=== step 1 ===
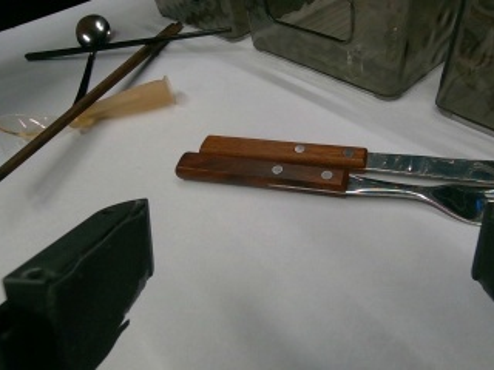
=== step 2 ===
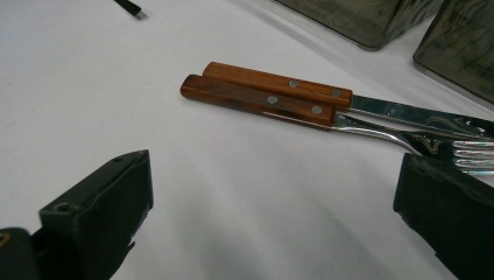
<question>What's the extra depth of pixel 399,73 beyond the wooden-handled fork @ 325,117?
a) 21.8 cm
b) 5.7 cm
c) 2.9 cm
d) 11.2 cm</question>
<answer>c) 2.9 cm</answer>
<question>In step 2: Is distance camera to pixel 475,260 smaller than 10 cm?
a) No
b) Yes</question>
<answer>b) Yes</answer>
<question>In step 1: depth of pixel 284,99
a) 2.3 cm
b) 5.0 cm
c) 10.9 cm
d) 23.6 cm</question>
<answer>d) 23.6 cm</answer>
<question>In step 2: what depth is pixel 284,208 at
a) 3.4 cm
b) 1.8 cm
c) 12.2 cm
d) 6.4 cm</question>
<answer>c) 12.2 cm</answer>
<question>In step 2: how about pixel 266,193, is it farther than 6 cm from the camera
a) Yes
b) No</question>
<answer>a) Yes</answer>
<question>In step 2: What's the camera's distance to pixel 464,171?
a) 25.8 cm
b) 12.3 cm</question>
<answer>b) 12.3 cm</answer>
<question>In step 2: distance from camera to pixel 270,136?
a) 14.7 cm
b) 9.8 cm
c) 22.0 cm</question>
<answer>a) 14.7 cm</answer>
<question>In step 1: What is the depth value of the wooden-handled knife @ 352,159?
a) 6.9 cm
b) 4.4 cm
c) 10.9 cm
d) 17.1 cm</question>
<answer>d) 17.1 cm</answer>
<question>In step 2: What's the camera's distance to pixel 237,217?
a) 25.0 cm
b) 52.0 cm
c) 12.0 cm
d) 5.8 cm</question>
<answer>c) 12.0 cm</answer>
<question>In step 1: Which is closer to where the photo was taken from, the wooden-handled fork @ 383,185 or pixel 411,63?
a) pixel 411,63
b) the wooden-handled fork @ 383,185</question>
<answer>b) the wooden-handled fork @ 383,185</answer>
